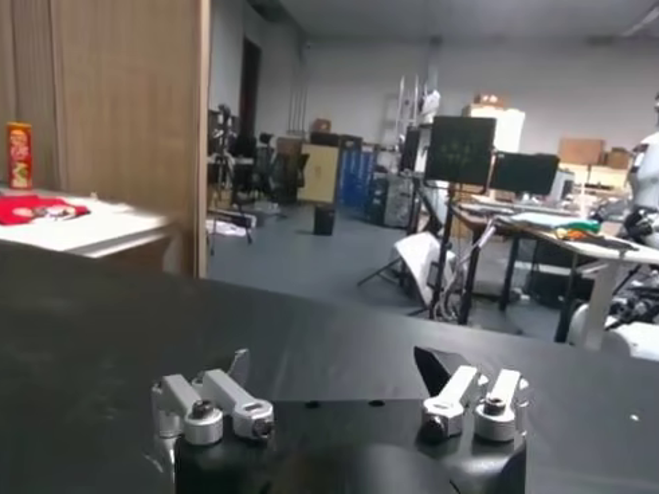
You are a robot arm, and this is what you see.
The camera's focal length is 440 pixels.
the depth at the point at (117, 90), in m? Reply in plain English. The scene depth at the point at (117, 90) is 1.49 m.
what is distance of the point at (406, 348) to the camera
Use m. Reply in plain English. From the lens, the point at (406, 348) is about 0.54 m away.
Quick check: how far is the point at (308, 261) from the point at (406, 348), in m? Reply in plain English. Measured point to point, the point at (308, 261) and the point at (406, 348) are 3.65 m apart.
